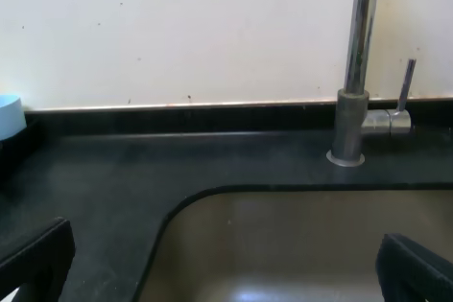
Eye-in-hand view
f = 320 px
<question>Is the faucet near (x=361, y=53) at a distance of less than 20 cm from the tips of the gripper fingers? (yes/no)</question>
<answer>no</answer>
